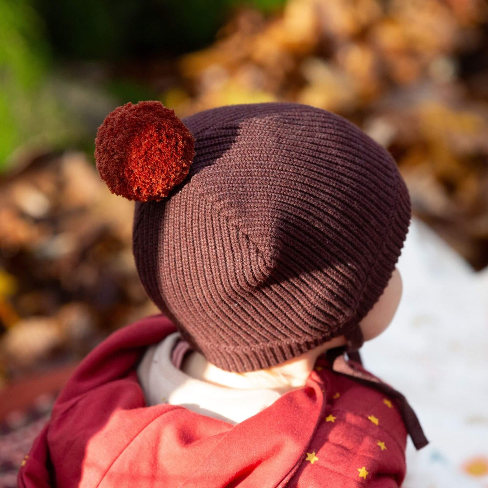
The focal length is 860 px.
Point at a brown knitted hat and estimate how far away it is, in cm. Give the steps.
Location: (264, 229)
Endpoints: (100, 172), (393, 263)
Apparent span = √((393 - 100)² + (263 - 172)²) = 307 px
Physical span ≈ 18.3 cm
Depth = focal length × physical span / apparent span = 860 × 18.3 / 307 = 51.3 cm
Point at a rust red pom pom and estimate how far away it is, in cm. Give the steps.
Location: (143, 151)
Endpoints: (132, 199), (154, 101)
Apparent span = √((154 - 132)² + (199 - 101)²) = 100 px
Physical span ≈ 5.7 cm
Depth = focal length × physical span / apparent span = 860 × 5.7 / 100 = 49.0 cm
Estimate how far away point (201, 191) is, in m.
0.497
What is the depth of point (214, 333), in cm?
53.6
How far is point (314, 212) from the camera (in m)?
0.506
